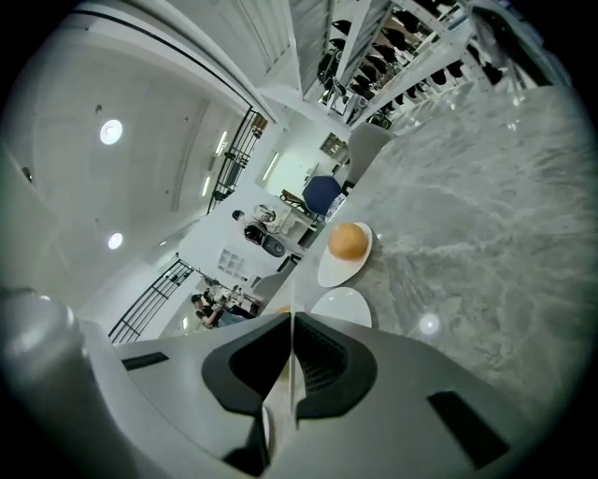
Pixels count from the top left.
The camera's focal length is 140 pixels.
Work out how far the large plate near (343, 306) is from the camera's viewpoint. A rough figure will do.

~198 mm

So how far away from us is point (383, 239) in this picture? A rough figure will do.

~209 mm

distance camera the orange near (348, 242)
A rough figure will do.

~216 mm

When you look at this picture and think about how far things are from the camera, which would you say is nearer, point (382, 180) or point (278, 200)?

point (382, 180)

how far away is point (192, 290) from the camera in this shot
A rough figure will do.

~3869 mm

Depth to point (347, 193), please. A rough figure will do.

~990 mm

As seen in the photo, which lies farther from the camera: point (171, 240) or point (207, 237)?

point (171, 240)

